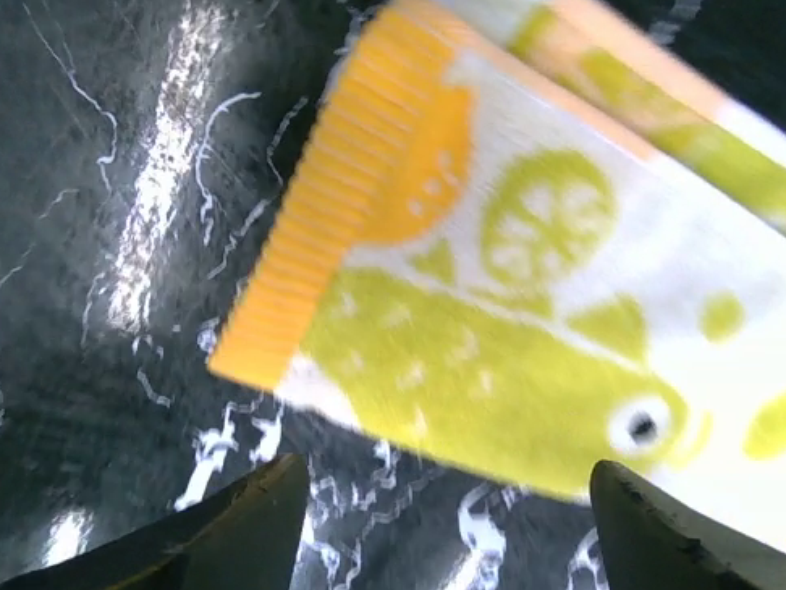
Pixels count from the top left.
**Question:** How far ahead of your fingertips is the towel at pixel [495, 285], counting only the way the gripper faces, in cm?
**Answer:** Around 4.9cm forward.

**Question:** Gripper pointing at the towel at pixel [495, 285] with under 3cm of offset from its axis? Reply YES or NO.
**Answer:** YES

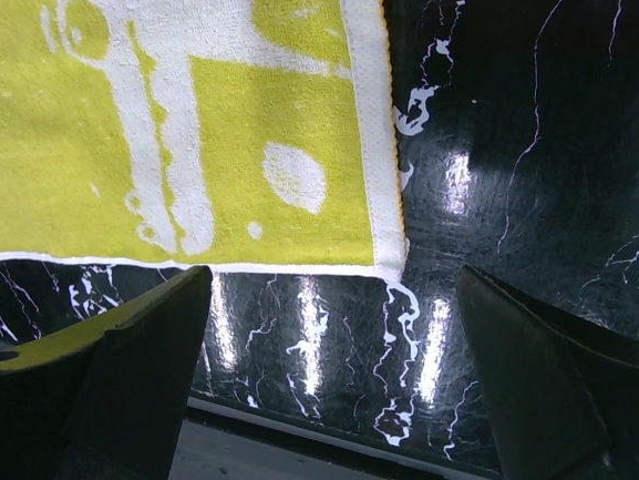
**Question:** How far ahead of your fingertips is the towel at pixel [186, 103], counting only the way the gripper faces, in cm?
**Answer:** Around 9.1cm forward.

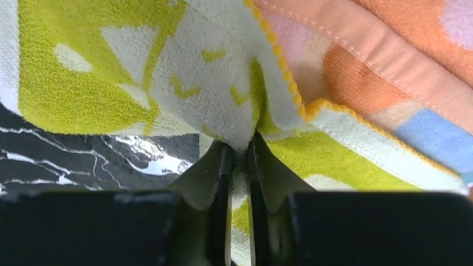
**Question:** How far ahead of your fingertips is the towel at pixel [127, 31], counting only the way the gripper faces, in cm?
**Answer:** Around 0.7cm forward.

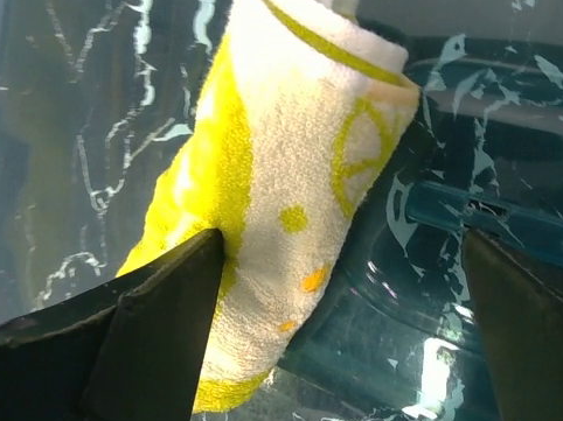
**Question:** How far ahead of your fingertips is the yellow towel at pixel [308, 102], counting only the way the gripper faces, in cm?
**Answer:** Around 1.6cm forward.

